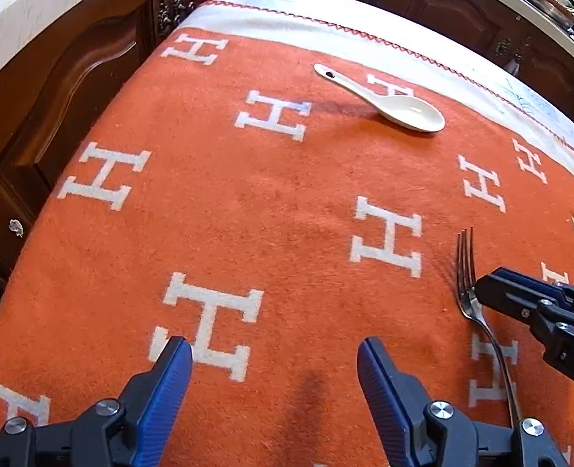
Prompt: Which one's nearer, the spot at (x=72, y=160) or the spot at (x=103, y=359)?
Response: The spot at (x=103, y=359).

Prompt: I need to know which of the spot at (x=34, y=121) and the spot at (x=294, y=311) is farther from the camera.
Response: The spot at (x=34, y=121).

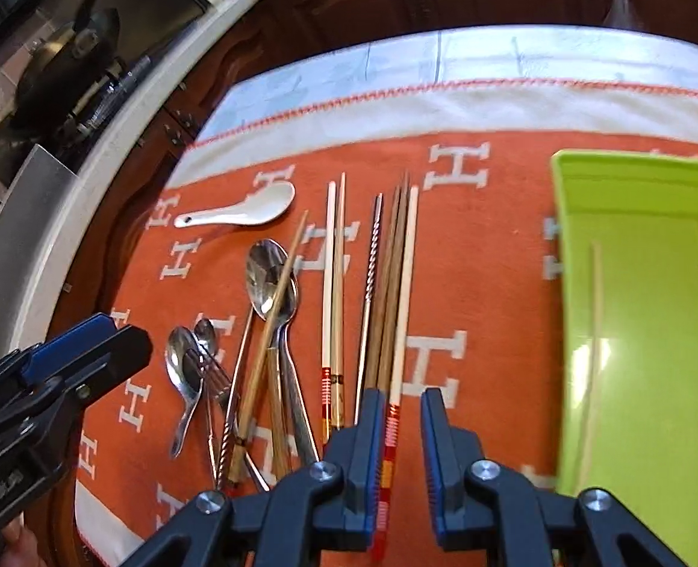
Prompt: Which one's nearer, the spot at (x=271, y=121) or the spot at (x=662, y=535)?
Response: The spot at (x=662, y=535).

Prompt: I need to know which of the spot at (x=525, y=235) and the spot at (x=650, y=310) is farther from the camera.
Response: The spot at (x=525, y=235).

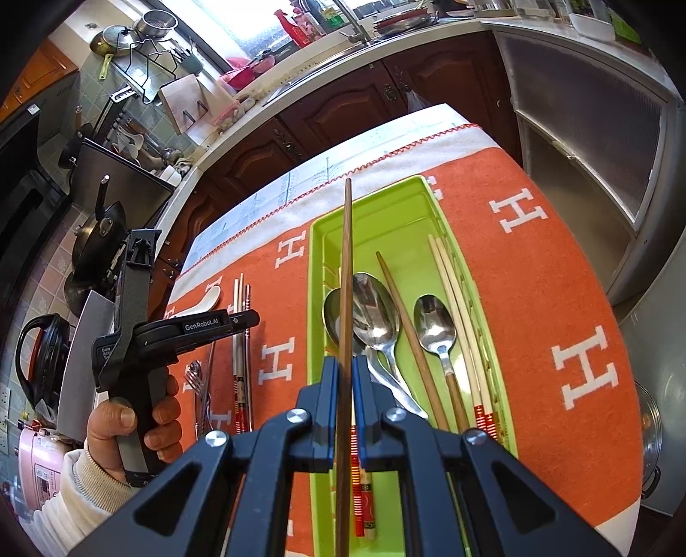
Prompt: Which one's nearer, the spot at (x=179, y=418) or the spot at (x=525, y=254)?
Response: The spot at (x=525, y=254).

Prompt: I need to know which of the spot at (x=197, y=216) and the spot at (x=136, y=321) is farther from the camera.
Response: The spot at (x=197, y=216).

